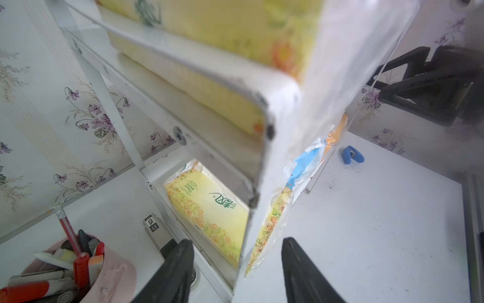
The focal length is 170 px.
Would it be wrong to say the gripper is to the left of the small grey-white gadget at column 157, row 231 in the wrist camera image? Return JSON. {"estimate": "yes"}
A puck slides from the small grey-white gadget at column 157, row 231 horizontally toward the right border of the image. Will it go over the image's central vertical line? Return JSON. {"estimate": "yes"}
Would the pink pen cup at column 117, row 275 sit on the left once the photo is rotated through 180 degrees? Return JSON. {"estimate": "no"}
